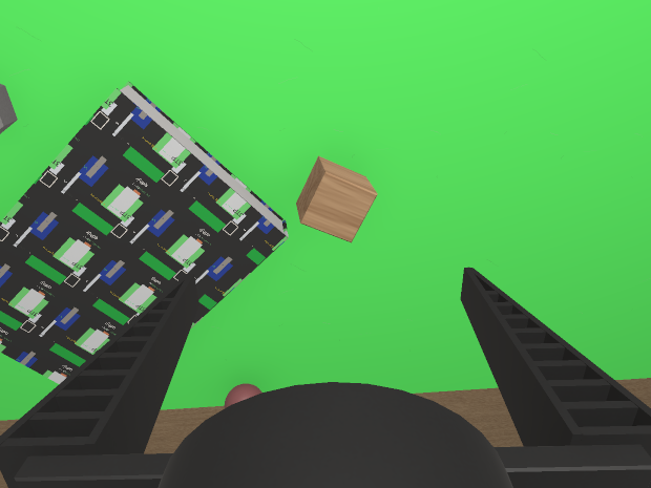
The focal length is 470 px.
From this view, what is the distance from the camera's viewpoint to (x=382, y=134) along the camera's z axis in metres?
0.36

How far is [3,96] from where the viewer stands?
1.000 feet

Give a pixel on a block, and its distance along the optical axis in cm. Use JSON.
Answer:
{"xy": [335, 199], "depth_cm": 33.1}

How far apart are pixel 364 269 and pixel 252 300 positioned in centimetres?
10.1

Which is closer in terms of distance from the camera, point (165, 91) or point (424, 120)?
point (165, 91)

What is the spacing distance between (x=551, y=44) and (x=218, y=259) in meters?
0.29

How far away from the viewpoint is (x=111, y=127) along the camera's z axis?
11.74 inches

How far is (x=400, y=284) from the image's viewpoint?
0.42 m

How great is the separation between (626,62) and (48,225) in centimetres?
43.8

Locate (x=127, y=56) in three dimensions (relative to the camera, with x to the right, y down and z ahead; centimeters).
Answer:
(-13.1, -12.4, 31.1)

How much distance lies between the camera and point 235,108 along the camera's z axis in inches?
13.18

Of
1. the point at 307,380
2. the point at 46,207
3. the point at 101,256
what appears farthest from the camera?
the point at 307,380

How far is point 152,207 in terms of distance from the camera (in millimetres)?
325

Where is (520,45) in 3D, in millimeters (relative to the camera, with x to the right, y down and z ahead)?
(142, -144, 342)

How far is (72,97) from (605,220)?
44.0cm

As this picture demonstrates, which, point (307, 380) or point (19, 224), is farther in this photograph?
point (307, 380)

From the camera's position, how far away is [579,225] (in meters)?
0.42

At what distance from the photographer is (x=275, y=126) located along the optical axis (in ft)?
1.13

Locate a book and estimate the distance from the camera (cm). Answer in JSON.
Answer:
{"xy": [119, 236], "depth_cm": 33.1}
